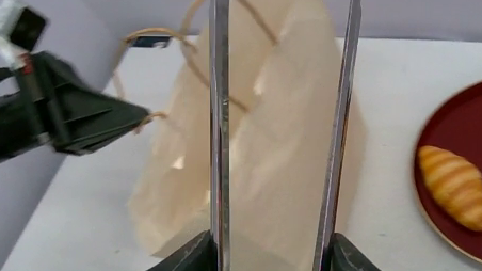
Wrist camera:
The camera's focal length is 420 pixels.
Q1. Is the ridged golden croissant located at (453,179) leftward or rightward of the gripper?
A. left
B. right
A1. B

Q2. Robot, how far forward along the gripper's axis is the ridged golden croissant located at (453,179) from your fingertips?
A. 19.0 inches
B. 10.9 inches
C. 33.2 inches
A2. B

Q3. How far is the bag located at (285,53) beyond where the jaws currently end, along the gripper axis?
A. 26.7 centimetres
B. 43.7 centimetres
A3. A

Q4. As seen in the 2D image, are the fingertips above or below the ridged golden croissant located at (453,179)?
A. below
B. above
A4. A

